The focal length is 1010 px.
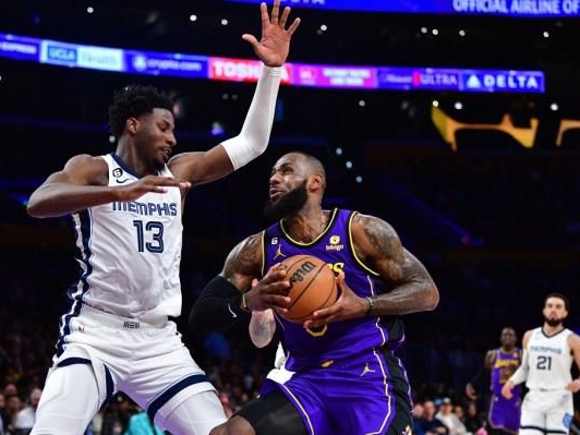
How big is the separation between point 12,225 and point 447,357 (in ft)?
38.3

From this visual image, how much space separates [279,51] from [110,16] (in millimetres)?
26347

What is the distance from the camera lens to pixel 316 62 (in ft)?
97.4

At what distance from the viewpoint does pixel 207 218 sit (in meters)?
28.9

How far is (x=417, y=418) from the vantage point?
16.2 meters

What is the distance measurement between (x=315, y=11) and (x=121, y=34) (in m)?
6.03

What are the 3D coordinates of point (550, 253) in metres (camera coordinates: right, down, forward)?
(7.35, 1.02, 28.59)

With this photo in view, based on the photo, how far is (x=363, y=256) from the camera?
5590mm

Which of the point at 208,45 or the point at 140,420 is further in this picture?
the point at 208,45

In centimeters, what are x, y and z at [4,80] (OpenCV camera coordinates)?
(-900, -434, 3174)

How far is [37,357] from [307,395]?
13.0 metres

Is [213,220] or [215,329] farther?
[213,220]

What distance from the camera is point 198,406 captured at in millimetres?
5211

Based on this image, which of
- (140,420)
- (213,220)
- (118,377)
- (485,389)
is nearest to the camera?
(118,377)

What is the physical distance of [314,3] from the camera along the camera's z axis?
2802cm

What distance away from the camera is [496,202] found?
98.1 ft

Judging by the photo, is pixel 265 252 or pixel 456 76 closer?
pixel 265 252

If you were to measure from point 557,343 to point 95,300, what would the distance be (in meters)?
7.70

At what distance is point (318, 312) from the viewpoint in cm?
510

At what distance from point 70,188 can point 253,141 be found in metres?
1.40

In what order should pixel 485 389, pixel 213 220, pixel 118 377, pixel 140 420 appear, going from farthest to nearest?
pixel 213 220, pixel 485 389, pixel 140 420, pixel 118 377

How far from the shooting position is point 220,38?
3103 centimetres

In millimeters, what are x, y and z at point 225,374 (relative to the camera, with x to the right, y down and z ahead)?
(-1223, 2959, 18989)
